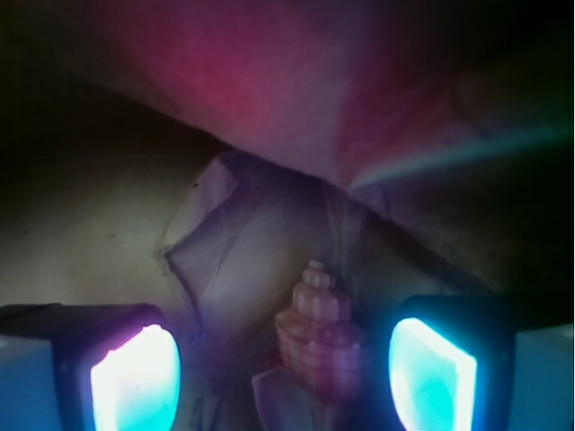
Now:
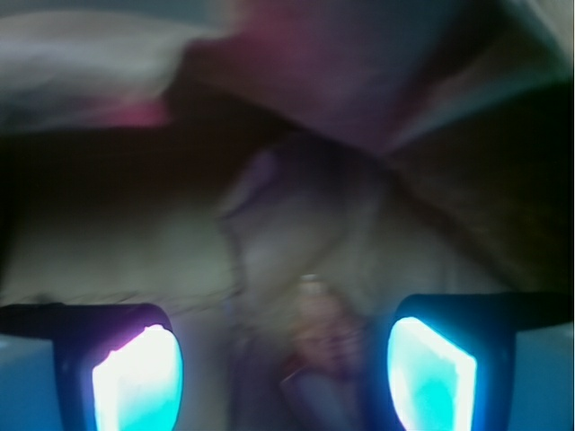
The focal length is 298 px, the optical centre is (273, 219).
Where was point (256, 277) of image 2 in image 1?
[224, 316]
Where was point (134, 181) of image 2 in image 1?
[58, 207]
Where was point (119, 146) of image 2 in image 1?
[36, 163]
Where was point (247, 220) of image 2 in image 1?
[207, 246]
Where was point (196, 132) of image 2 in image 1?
[133, 137]
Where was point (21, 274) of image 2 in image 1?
out of view
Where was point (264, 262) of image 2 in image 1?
[232, 298]
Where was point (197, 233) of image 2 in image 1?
[144, 268]
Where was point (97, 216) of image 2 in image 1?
[16, 256]
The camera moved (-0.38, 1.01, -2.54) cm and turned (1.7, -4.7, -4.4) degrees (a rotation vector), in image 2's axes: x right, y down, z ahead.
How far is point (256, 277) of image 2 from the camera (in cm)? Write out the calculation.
Match in image 1: (224, 316)
Lens distortion: small
Without the rotation = (224, 316) rotated by (-1.7, 4.7, 4.4) degrees = (241, 322)
Disparity in y = 322 − 277 = 45 px
Pixels from centre = 322 − 219 = 103 px
Depth = (focal length × move down − pixels from centre × move ahead) ÷ disparity = (298 × 1.01 − 103 × (-2.54)) ÷ 45 = (300.98 − (-261.62)) ÷ 45 = 562.6 ÷ 45 = 12.5 cm
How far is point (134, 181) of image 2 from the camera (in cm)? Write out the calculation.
Match in image 1: (58, 207)
Lens distortion: too large to triangulate
Depth by eye ≈ 12.7 cm
